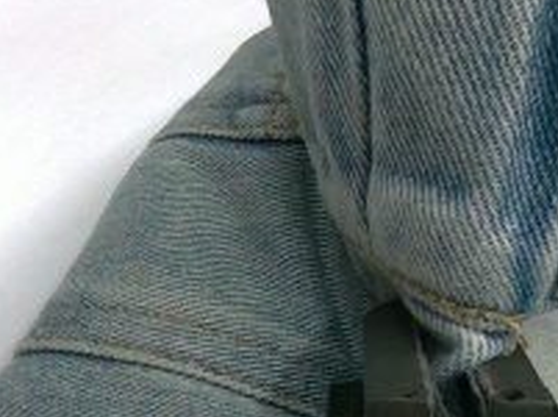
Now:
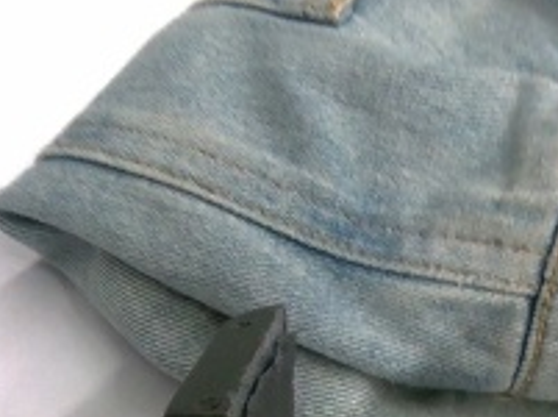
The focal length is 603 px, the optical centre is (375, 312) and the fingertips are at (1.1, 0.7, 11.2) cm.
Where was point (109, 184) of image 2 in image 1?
[95, 376]
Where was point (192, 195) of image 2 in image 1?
[195, 379]
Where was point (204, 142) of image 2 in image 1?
[202, 316]
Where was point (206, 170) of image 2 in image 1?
[209, 349]
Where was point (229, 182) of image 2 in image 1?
[236, 359]
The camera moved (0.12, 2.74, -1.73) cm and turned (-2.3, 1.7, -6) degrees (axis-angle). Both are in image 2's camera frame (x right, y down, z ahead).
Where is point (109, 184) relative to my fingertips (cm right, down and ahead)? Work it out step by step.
Match in image 1: (95, 376)
Lens distortion: small
Without the rotation = (95, 376) rotated by (2.3, -1.7, 6) degrees = (70, 322)
Parallax in y = 322 - 184 = 138 px
Pixels from centre = 322 - 312 = 10 px
Depth = (focal length * move down - pixels from centre * move ahead) / parallax = (603 * 2.74 - 10 * (-1.73)) / 138 = (1652.22 - (-17.3)) / 138 = 1669.52 / 138 = 12.1 cm
Right of the camera = (x - centre x) * depth / focal length = (109 - 375) * 12.1 / 603 = -5.3 cm
Down from the camera = (y - centre y) * depth / focal length = (184 - 312) * 12.1 / 603 = -2.6 cm
From the fingertips = (right, down, depth) - fingertips = (-5.3, -2.6, 12.1) - (1.1, 0.7, 11.2) = (-6.4, -3.3, 0.9) cm
Between the fingers? no
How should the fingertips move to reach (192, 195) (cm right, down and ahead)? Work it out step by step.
Match in image 1: (195, 379)
Lens distortion: small
Without the rotation = (195, 379) rotated by (2.3, -1.7, 6) degrees = (171, 335)
Parallax in y = 335 - 195 = 140 px
Pixels from centre = 335 - 312 = 23 px
Depth = (focal length * move down - pixels from centre * move ahead) / parallax = (603 * 2.74 - 23 * (-1.73)) / 140 = (1652.22 - (-39.79)) / 140 = 1692.01 / 140 = 12.1 cm
Right of the camera = (x - centre x) * depth / focal length = (192 - 375) * 12.1 / 603 = -3.7 cm
Down from the camera = (y - centre y) * depth / focal length = (195 - 312) * 12.1 / 603 = -2.3 cm
From the fingertips = (right, down, depth) - fingertips = (-3.7, -2.3, 12.1) - (1.1, 0.7, 11.2) = (-4.8, -3.0, 0.9) cm
Between the fingers? no
